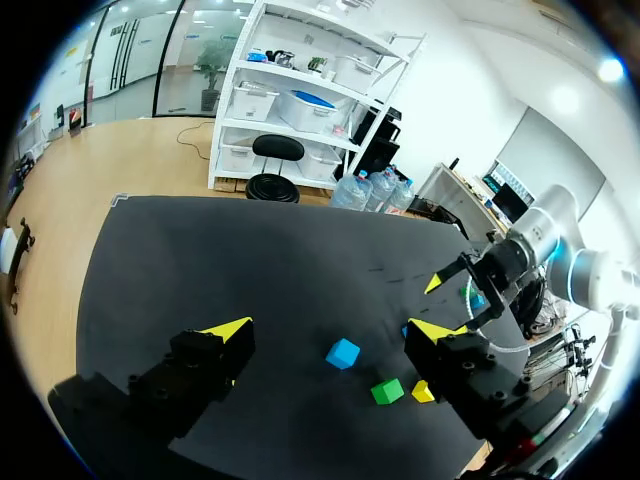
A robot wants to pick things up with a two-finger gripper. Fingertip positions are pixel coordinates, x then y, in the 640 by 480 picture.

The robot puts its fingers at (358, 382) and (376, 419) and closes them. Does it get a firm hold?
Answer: No

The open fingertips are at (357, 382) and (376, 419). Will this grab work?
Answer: No

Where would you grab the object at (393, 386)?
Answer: [[376, 373], [392, 408]]

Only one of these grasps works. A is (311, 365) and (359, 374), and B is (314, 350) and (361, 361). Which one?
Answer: B

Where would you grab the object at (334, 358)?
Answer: [[323, 345], [354, 365]]

